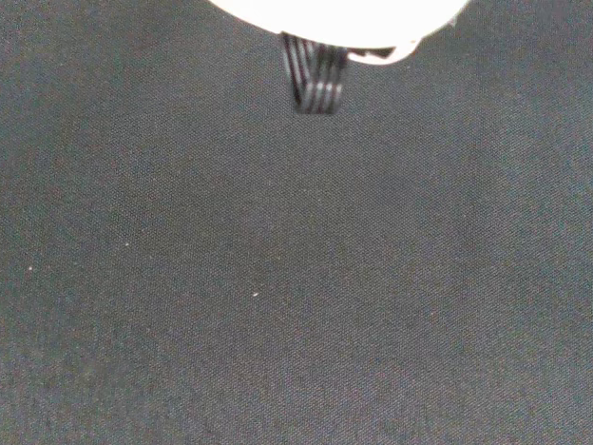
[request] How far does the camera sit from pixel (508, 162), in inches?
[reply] around 8.1 in
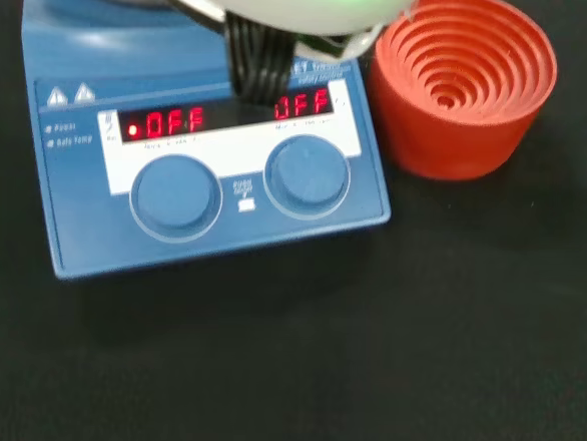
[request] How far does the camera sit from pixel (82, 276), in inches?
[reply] around 10.3 in
